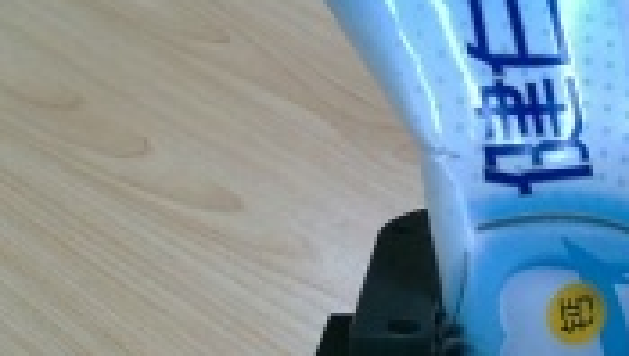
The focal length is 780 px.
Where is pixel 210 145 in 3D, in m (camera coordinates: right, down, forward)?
(-0.039, -0.012, 0.322)

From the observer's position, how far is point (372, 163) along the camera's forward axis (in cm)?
30.2

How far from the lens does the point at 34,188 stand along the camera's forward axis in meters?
0.324

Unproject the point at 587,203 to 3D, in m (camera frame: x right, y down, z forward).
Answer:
(0.029, 0.003, 0.079)

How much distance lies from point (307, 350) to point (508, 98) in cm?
19.0

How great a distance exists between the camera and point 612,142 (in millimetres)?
80

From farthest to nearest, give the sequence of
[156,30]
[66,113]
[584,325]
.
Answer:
[156,30] → [66,113] → [584,325]

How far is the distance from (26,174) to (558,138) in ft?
0.925

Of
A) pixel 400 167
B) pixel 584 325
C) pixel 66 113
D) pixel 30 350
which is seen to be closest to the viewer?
pixel 584 325

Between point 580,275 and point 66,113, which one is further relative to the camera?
point 66,113

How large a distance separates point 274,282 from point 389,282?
7.55 inches

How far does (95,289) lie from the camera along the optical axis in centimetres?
28.9

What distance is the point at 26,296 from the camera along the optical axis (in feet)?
0.960

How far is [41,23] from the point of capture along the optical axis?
385mm

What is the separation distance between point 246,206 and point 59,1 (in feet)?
0.513

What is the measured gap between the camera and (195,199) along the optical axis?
30.6cm

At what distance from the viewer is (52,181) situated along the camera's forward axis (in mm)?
325

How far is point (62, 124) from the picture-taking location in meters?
0.343

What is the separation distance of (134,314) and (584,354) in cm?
22.3

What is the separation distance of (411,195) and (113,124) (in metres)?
0.127

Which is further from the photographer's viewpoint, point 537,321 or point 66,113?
point 66,113

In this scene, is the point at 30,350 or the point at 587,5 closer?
the point at 587,5

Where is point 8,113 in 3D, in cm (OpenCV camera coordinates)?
(-12.1, -2.5, 35.2)
